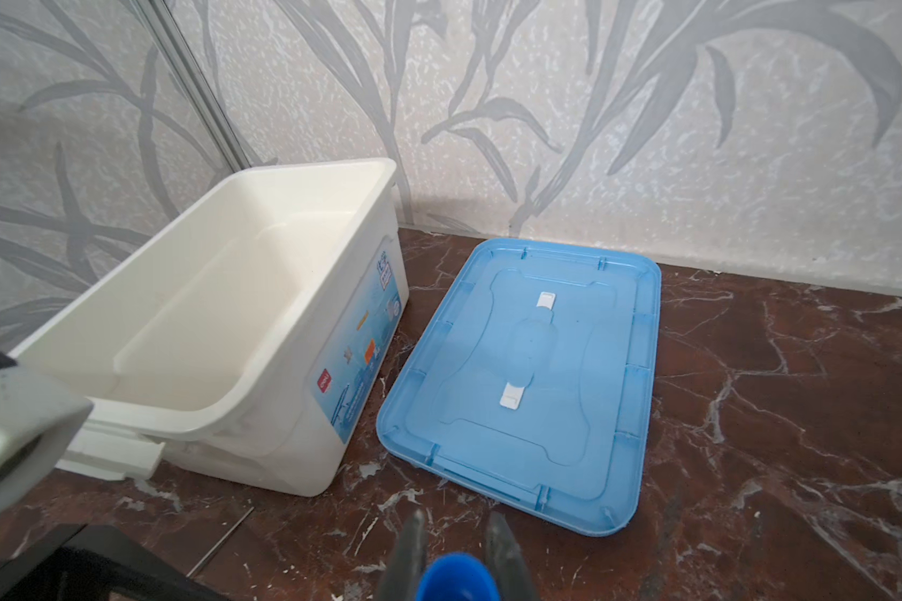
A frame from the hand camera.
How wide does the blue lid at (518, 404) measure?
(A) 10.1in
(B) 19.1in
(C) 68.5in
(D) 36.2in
A
